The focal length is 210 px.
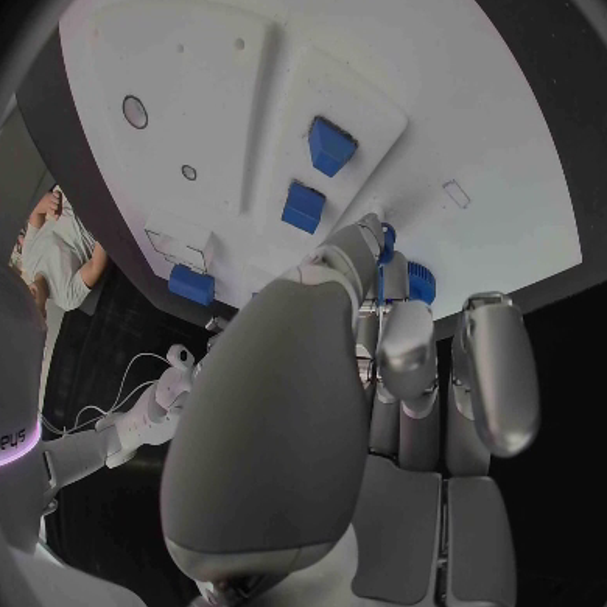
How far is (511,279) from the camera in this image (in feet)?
0.391

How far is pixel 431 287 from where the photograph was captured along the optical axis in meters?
0.150

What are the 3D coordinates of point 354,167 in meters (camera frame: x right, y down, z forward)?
(0.025, -0.057, 0.100)

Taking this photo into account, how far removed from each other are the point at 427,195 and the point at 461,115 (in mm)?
44

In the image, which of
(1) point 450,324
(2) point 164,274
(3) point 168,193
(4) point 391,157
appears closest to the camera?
(4) point 391,157

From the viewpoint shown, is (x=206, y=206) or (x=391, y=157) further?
(x=206, y=206)

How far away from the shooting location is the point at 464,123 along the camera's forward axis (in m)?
0.066

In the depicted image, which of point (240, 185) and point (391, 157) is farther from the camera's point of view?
point (240, 185)

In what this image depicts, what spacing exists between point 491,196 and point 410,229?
0.185 ft

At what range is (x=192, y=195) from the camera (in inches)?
5.69

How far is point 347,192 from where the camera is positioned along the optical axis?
0.373ft

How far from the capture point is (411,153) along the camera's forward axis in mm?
90

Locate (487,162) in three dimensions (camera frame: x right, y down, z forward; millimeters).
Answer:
(91, -62, 73)

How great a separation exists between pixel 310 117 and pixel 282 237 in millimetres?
84

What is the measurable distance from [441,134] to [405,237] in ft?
0.221

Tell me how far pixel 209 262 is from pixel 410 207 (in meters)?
0.196

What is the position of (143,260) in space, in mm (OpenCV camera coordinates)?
(-281, -65, 314)

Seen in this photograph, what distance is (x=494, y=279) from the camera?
0.129 meters

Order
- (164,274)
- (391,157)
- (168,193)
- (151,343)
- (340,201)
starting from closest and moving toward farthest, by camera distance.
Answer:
(391,157), (340,201), (168,193), (164,274), (151,343)

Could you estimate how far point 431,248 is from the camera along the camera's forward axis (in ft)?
0.441

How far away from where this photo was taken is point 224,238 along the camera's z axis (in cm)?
19.9

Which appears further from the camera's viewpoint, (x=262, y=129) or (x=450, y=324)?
(x=450, y=324)
